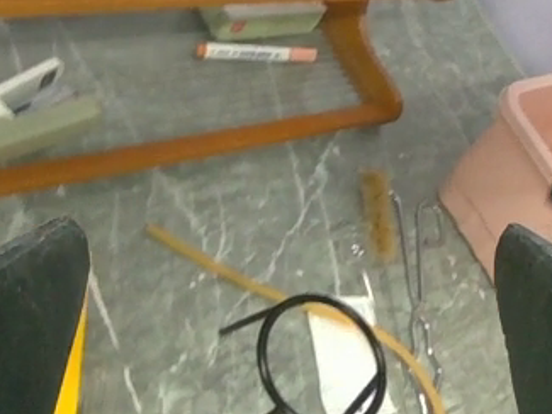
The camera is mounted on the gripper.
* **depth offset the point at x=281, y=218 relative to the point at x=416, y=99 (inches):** -6.3
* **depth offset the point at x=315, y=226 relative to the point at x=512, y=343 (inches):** 19.5
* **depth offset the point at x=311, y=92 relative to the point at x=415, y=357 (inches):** 4.0
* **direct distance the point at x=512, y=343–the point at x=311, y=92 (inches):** 23.2
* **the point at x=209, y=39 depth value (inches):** 26.8
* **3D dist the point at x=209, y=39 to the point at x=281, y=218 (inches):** 7.4
